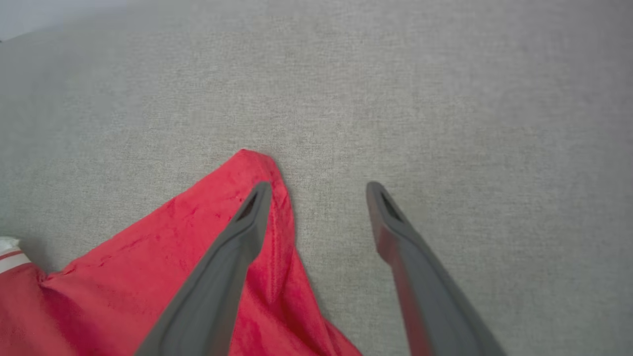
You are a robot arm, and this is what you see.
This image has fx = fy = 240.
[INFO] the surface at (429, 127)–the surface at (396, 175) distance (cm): 5
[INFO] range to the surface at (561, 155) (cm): 17
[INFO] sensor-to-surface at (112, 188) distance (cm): 23
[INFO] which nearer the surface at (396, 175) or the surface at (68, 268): surface at (396, 175)
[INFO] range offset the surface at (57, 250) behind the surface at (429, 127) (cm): 3
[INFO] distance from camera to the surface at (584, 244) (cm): 15
